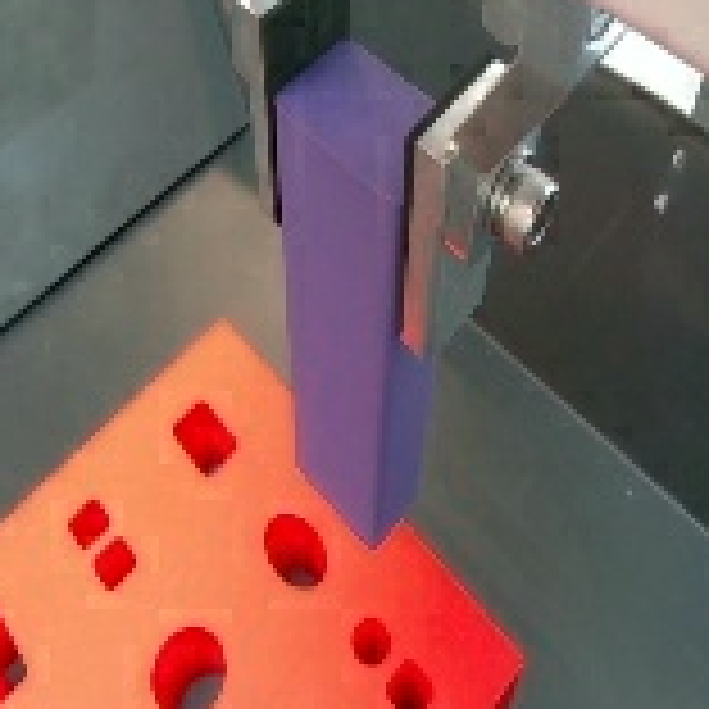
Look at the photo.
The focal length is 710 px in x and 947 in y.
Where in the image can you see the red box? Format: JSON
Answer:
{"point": [193, 674]}
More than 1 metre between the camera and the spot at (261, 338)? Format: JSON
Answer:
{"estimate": false}
